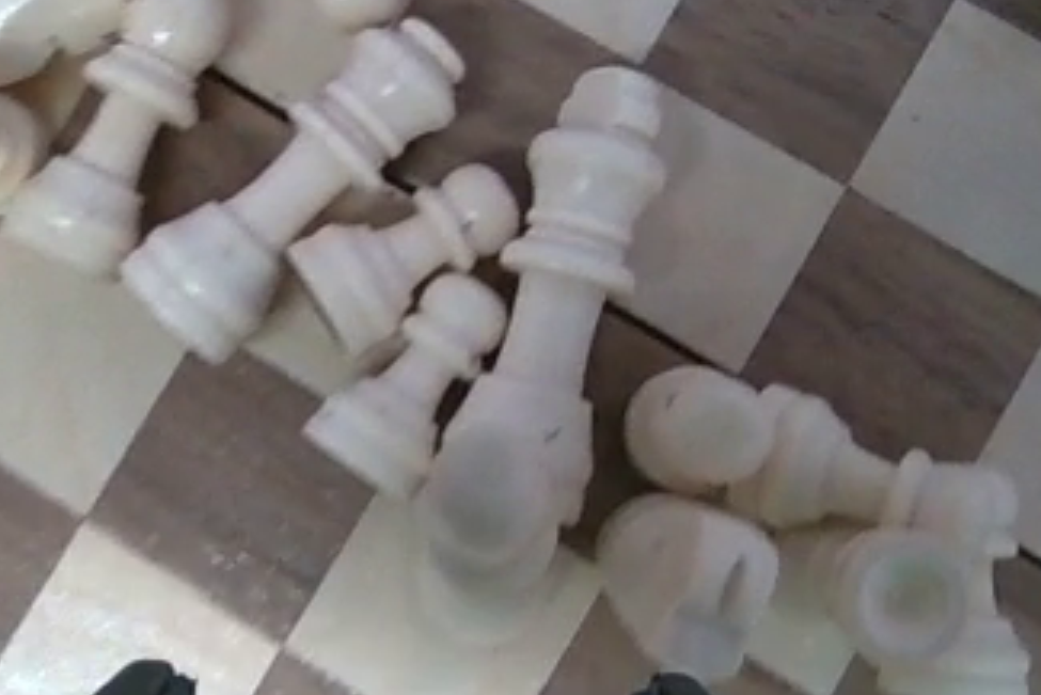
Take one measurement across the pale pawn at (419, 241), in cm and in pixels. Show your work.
Physical size ≈ 2.7 cm
Edges: (318, 306), (505, 187)
Size in the image = √((505 − 318)² + (306 − 187)²) = 222 px
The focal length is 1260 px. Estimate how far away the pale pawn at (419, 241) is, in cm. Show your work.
Depth = focal length × physical size ÷ size in the image = 1260 × 2.7 ÷ 222 = 15.3 cm
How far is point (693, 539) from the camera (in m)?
0.134
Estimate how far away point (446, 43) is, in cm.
15.4
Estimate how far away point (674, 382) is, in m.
0.150
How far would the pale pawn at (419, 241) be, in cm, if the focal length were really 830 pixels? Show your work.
Depth = focal length × physical size ÷ size in the image = 830 × 2.7 ÷ 222 = 10.1 cm
